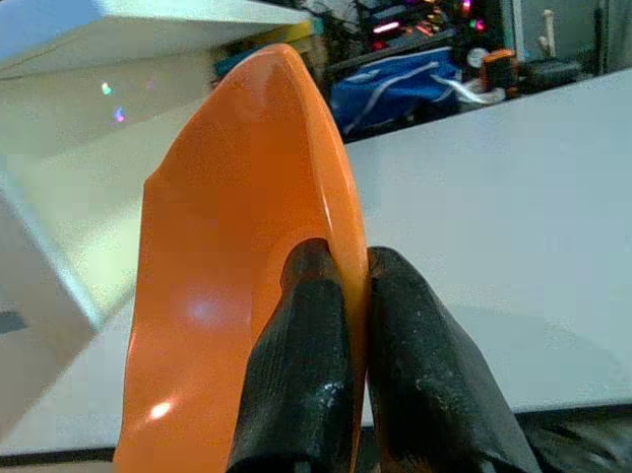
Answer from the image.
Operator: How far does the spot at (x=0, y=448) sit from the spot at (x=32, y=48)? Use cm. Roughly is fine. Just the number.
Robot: 34
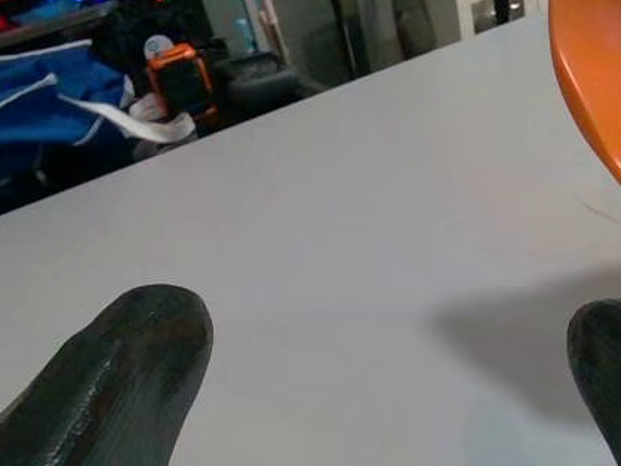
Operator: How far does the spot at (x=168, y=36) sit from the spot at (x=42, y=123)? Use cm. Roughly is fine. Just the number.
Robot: 36
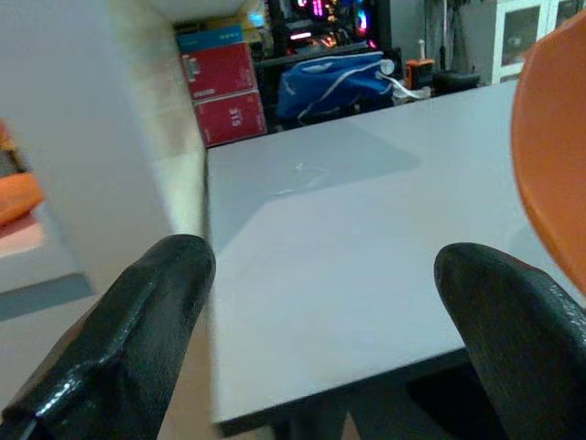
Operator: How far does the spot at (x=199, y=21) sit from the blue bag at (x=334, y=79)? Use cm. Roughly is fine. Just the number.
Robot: 37
